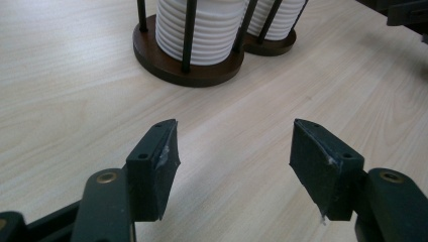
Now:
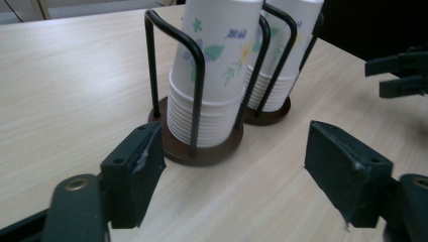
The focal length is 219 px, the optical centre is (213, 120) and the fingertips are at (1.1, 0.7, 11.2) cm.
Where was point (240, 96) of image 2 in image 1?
[241, 10]
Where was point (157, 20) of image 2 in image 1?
out of view
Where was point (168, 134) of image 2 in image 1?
[157, 50]
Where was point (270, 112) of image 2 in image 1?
[273, 40]
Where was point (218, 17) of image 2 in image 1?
out of view
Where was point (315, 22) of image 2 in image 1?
out of view
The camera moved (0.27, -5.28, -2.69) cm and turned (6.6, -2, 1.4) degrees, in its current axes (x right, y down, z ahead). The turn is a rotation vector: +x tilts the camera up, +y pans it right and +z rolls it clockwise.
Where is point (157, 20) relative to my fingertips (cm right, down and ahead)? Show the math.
Match in image 1: out of view, so can't triangulate
Depth: about 14.1 cm
Right of the camera = (x - centre x) * depth / focal length = (157 - 213) * 14.1 / 219 = -3.6 cm
Down from the camera = (y - centre y) * depth / focal length = (20 - 120) * 14.1 / 219 = -6.4 cm
From the fingertips = (right, down, depth) - fingertips = (-3.6, -6.4, 14.1) - (1.1, 0.7, 11.2) = (-4.7, -7.1, 2.9) cm
Between the fingers? no
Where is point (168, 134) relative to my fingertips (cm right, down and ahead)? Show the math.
Match in image 1: (157, 50)
Lens distortion: small
Corrected for the turn = (157, 50) rotated by (-6.6, 2, -1.4) degrees = (165, 79)
Shift in y = 79 - 134 = -55 px
Pixels from centre = 79 - 120 = -41 px
Depth = (focal length * move down - pixels from centre * move ahead) / shift = (219 * (-5.28) - (-41) * (-2.69)) / (-55) = (-1156.32 - 110.29) / (-55) = -1266.61 / (-55) = 23.0 cm
Right of the camera = (x - centre x) * depth / focal length = (168 - 213) * 23.0 / 219 = -4.7 cm
Down from the camera = (y - centre y) * depth / focal length = (134 - 120) * 23.0 / 219 = 1.5 cm
From the fingertips = (right, down, depth) - fingertips = (-4.7, 1.5, 23.0) - (1.1, 0.7, 11.2) = (-5.8, 0.8, 11.8) cm
Between the fingers? no
